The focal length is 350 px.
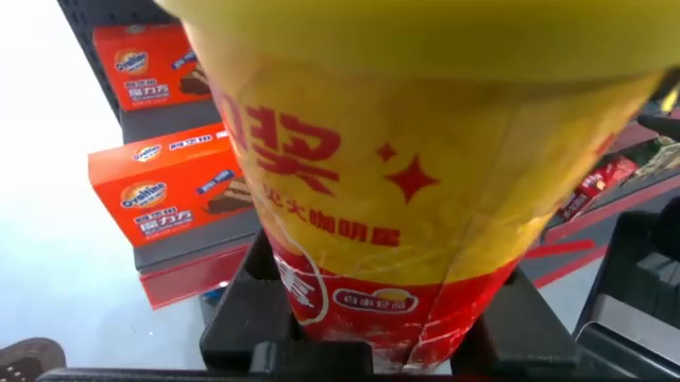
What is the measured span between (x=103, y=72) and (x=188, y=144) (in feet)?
0.778

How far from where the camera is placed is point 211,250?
36.5 centimetres

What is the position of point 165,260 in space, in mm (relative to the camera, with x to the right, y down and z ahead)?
(-179, 67, 355)

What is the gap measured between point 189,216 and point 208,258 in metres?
0.048

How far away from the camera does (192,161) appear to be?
308mm

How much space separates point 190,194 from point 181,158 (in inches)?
1.69

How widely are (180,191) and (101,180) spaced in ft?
0.206

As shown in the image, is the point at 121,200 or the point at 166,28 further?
the point at 166,28

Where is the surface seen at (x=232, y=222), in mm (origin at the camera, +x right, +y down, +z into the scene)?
(-118, 30, 381)

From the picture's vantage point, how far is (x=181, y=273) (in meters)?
0.359

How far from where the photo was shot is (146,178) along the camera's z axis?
0.299 metres

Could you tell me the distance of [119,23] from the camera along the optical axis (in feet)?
1.370

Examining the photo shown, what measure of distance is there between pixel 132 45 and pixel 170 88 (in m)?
0.068

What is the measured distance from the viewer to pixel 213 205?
35.6 centimetres

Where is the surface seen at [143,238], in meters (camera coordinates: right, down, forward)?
(-0.198, 0.044, 0.350)

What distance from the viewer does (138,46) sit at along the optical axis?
1.364 feet

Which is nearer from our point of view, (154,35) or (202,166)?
(202,166)

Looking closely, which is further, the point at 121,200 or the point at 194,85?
the point at 194,85

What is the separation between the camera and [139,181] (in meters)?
0.299

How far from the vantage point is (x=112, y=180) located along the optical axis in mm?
285

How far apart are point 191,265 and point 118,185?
11.1cm
